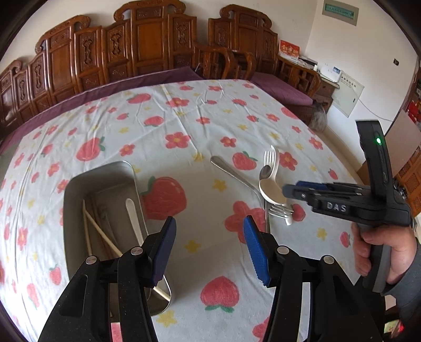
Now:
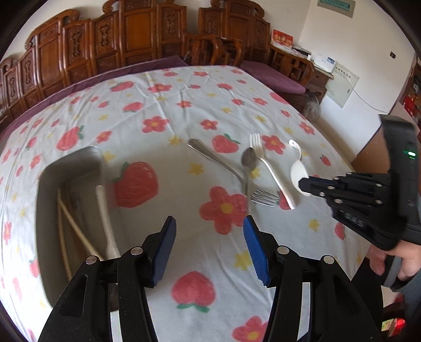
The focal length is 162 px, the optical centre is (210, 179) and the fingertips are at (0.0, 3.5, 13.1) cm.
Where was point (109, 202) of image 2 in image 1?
[141, 215]
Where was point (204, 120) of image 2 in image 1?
[223, 137]
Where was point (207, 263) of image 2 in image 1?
[233, 269]
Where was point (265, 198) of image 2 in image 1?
[281, 211]
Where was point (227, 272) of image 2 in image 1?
[250, 277]
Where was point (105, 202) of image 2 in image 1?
[136, 215]
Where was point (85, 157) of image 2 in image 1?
[114, 171]
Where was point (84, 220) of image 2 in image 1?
[114, 232]
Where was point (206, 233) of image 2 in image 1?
[231, 243]
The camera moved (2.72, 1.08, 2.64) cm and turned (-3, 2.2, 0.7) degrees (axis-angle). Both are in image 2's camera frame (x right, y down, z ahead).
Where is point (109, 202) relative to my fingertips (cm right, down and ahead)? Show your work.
Same point in image 1: (141, 215)
Lens distortion: too large to triangulate
Estimated depth ≈ 15.7 cm
Right of the camera ≈ -11.4 cm
Down from the camera ≈ 2.7 cm
From the fingertips = (right, down, depth) - fingertips = (-11.4, 2.7, 15.7) - (0.0, 3.5, 13.1) = (-11.4, -0.8, 2.6) cm
Would closing now pinch that exact spot? no
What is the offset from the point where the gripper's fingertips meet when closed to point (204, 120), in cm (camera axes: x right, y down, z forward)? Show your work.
Same point in image 1: (223, 137)
Lens distortion: too large to triangulate
Estimated depth ≈ 32.0 cm
Right of the camera ≈ -1.2 cm
Down from the camera ≈ -12.1 cm
From the fingertips = (right, down, depth) - fingertips = (-1.2, -12.1, 32.0) - (0.0, 3.5, 13.1) = (-1.2, -15.6, 18.9) cm
Would closing now pinch that exact spot? no
